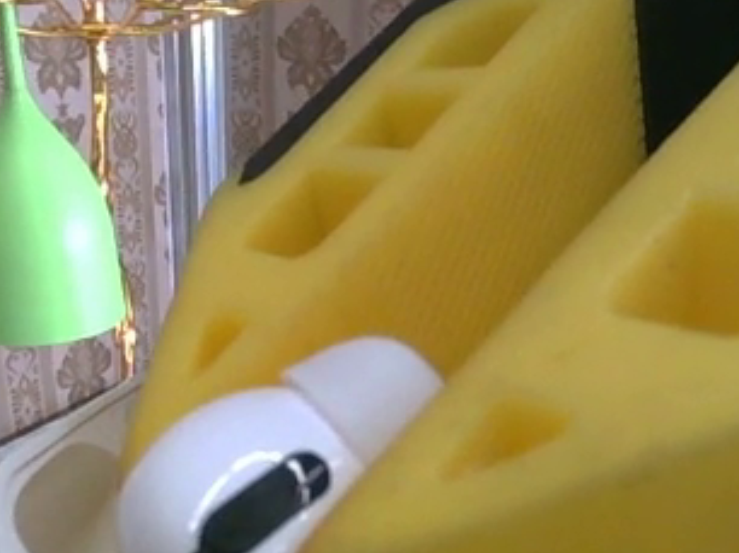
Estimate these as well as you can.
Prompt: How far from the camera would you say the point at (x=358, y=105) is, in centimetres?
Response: 8.5 centimetres.

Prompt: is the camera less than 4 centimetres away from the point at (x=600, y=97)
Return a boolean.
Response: False

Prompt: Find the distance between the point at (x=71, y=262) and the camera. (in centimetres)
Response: 45.8 centimetres.

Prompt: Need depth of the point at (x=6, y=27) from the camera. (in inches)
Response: 17.6 inches.

